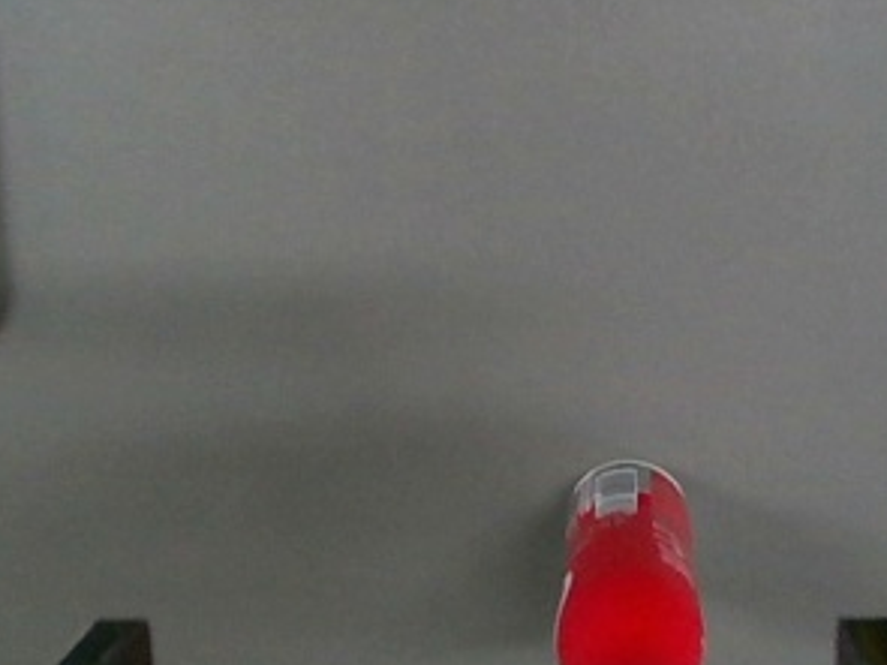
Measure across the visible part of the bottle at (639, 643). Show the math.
Real size ≈ 4.8 cm
Edge pixels: (557, 643), (702, 643)
Size in pixels = 702 − 557 = 145 px
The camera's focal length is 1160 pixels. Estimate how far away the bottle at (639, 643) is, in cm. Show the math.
Distance = focal length × real size ÷ size in pixels = 1160 × 4.8 ÷ 145 = 38.4 cm
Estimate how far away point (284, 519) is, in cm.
51.7
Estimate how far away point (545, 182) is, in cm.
48.3
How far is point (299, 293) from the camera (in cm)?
49.7
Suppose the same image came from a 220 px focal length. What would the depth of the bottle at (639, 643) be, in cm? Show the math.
Distance = focal length × real size ÷ size in pixels = 220 × 4.8 ÷ 145 = 7.3 cm
